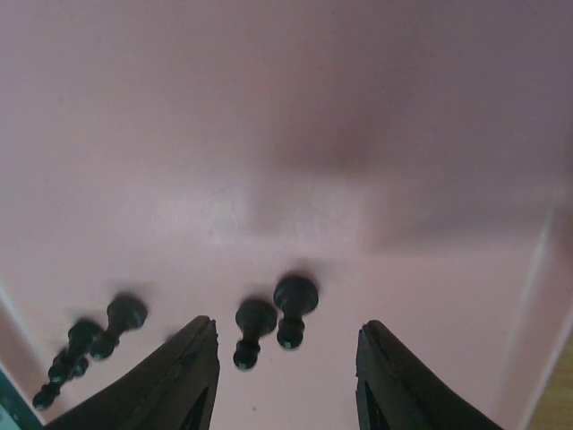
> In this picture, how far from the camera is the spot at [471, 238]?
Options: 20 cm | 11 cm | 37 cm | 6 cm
11 cm
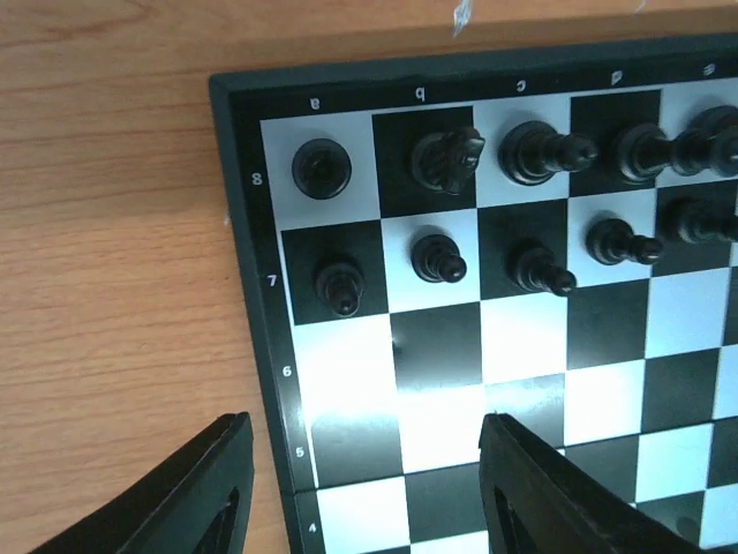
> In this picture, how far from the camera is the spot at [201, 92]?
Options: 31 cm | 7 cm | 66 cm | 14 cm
14 cm
